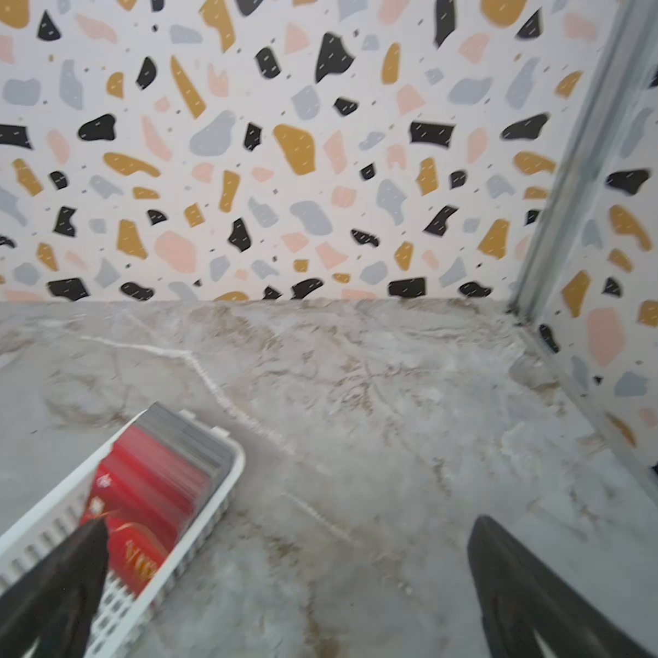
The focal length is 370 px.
Q1. Find the left/right offset of the white basket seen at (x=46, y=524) relative to the tips of the gripper. Give it in centimeters.
A1. left: 16.6

Q2. What distance along the pointing axis separates the jaws from the white basket in centimeters? Leave out the unit.
A2. 10.3

